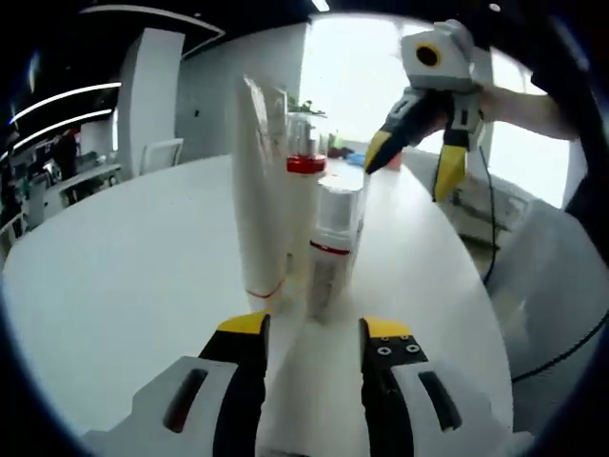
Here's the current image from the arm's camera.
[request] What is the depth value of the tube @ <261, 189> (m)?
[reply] 0.114 meters
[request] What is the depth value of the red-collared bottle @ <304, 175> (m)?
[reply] 0.155 meters
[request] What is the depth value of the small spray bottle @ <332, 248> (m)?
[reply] 0.130 meters
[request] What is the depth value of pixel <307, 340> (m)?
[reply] 0.152 meters
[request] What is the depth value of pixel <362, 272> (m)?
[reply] 0.241 meters
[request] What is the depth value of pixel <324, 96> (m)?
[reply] 2.046 meters
